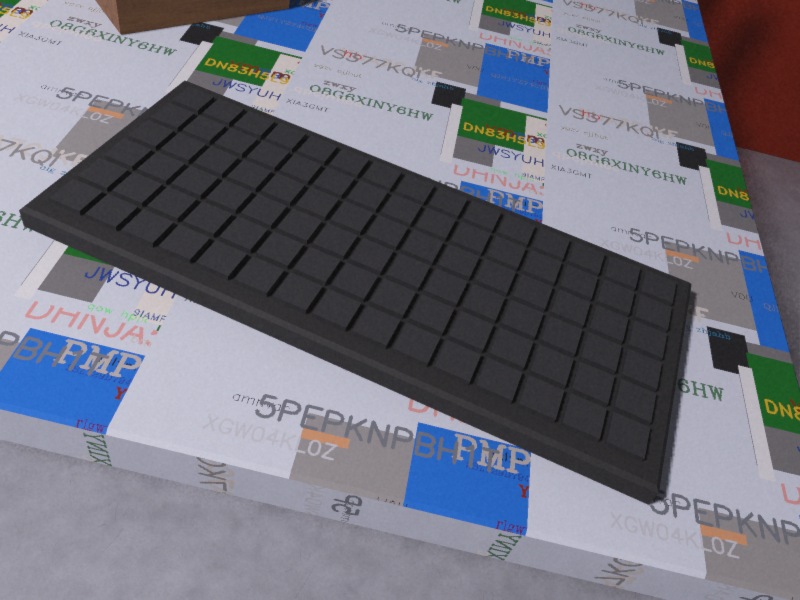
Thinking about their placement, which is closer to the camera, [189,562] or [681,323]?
[681,323]

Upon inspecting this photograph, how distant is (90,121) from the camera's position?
1.264ft

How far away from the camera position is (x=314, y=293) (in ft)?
1.018

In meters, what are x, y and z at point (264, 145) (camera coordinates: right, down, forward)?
(-0.071, -0.081, 0.371)

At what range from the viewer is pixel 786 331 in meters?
1.700

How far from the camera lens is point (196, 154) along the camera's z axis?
359 millimetres

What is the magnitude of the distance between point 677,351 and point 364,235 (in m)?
0.158

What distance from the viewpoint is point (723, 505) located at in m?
0.296

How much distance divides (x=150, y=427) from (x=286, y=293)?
0.256 ft

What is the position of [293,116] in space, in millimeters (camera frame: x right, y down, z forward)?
(-63, -109, 420)

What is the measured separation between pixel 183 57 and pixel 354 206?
17.7 centimetres

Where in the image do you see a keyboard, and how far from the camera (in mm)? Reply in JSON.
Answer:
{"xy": [388, 279], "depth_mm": 327}

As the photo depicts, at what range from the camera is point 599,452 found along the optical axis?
0.936 feet

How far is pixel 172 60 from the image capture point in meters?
0.436

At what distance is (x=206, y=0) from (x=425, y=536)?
1.198ft

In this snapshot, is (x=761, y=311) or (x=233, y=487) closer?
(x=233, y=487)

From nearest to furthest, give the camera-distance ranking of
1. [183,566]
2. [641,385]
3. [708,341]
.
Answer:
1. [641,385]
2. [708,341]
3. [183,566]

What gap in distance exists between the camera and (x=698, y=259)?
1.307 ft
